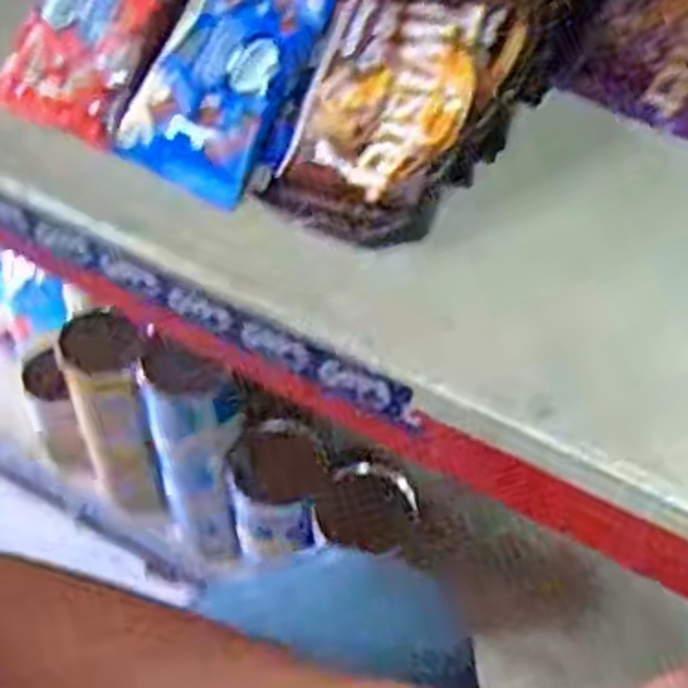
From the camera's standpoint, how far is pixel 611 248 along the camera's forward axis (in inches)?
21.89

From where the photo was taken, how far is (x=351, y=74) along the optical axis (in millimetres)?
552

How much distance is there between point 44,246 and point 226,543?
1.099ft

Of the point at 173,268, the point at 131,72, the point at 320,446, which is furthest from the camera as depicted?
the point at 320,446

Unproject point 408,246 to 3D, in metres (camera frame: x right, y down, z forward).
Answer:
(0.033, -0.050, 0.547)

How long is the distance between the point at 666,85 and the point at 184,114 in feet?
0.874

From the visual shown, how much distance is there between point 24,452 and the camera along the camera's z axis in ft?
3.297

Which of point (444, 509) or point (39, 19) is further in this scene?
point (444, 509)

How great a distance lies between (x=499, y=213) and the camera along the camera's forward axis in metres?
0.560

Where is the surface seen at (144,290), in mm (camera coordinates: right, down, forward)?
(-109, -29, 576)

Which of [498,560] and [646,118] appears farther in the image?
[498,560]

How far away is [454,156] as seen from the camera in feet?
1.731

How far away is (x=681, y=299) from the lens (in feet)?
1.794

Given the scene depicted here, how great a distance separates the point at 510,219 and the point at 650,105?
114 millimetres

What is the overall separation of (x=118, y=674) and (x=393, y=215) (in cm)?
26.0

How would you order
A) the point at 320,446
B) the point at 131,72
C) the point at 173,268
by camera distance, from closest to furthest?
1. the point at 173,268
2. the point at 131,72
3. the point at 320,446

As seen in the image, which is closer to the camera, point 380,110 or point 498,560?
point 380,110

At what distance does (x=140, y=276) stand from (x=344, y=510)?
314mm

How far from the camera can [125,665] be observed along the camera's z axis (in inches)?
15.50

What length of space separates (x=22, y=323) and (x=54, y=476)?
148 mm

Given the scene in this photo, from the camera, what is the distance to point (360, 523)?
2.659ft

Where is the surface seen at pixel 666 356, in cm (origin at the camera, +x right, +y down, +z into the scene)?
(16.0, 0.6, 53.4)

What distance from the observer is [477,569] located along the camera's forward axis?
817 millimetres
